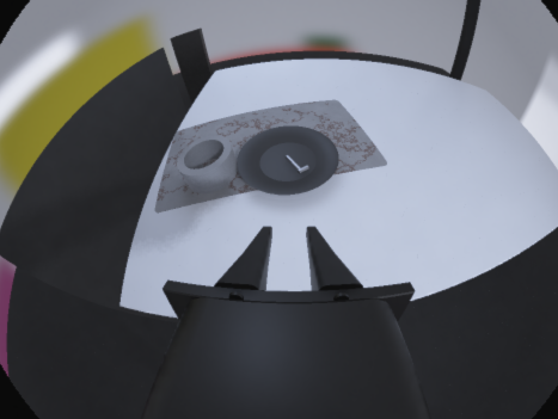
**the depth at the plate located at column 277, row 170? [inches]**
Roughly 13.6 inches.

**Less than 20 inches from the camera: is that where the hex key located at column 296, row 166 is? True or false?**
True.

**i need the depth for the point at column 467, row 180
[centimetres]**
29.9 centimetres from the camera.

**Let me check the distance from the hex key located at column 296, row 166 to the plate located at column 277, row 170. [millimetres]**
roughly 34 millimetres

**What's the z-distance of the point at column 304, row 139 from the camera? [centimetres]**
Maybe 38.0 centimetres.

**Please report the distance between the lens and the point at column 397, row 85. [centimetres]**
It's 55.0 centimetres away.

